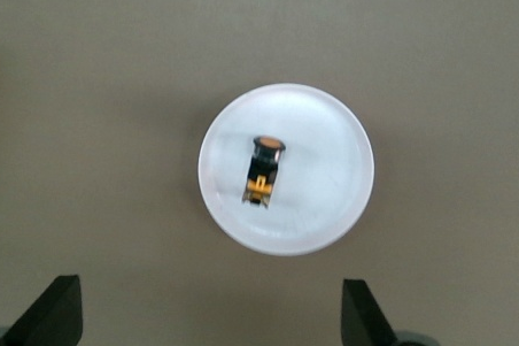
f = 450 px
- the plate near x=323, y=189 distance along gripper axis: 12.5 in.
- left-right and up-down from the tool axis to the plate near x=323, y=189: 3.9 in right, 1.7 in down.
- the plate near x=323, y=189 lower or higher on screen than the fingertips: Higher.
